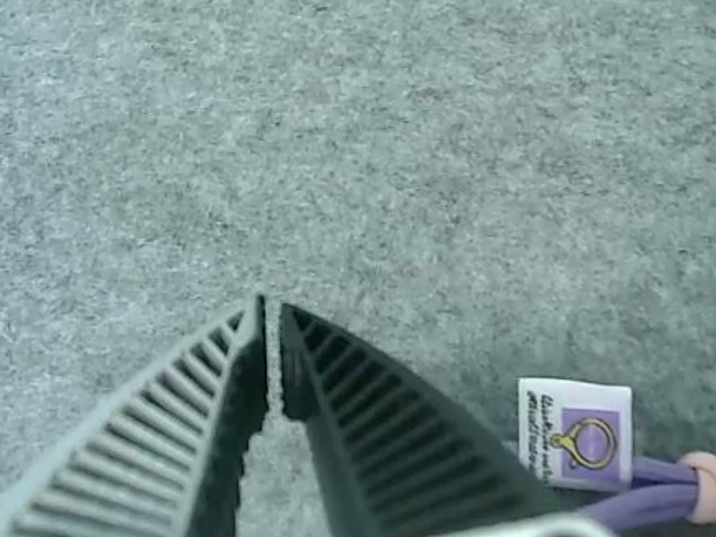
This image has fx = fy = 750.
Give your best guess for how wide the paper tag at pixel (x=577, y=425) is. Reply in plain English. I'd say 0.028 m.
depth of the paper tag at pixel (x=577, y=425)
Reply in plain English. Close to 0.198 m.
